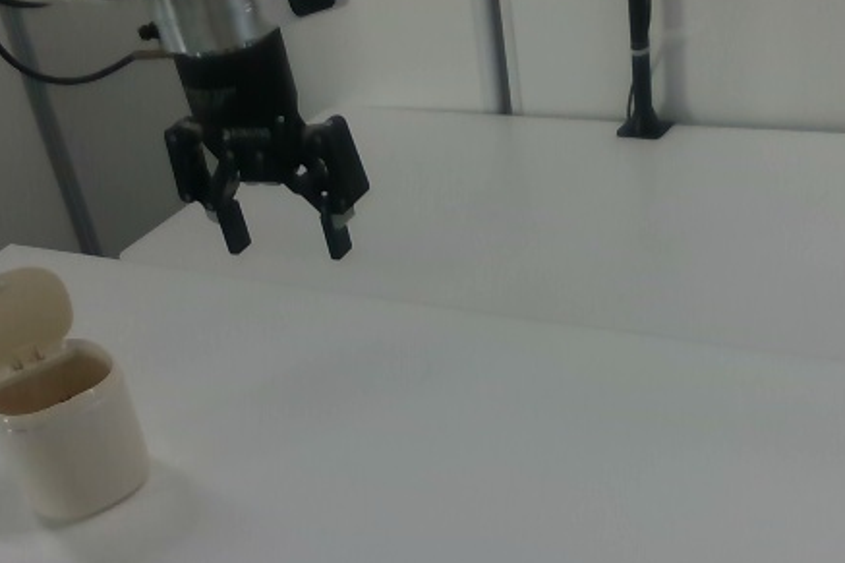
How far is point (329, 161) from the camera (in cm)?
80.8
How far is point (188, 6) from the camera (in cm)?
74.3
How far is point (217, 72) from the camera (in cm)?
77.3
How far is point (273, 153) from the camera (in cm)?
82.2
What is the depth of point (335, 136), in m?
0.807
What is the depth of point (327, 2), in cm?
78.2
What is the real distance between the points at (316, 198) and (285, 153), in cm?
3.7
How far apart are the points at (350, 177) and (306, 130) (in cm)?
4.6
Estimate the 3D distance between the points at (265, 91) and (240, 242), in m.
0.148
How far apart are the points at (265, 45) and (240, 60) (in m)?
0.025
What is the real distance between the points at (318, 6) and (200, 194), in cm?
18.1
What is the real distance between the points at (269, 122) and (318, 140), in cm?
3.9
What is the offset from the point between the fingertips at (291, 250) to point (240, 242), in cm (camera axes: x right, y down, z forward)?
-4.1, -0.7, 1.4
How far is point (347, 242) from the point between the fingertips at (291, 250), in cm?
5.7
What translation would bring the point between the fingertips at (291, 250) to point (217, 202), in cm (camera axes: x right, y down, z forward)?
-5.2, -3.4, -1.6
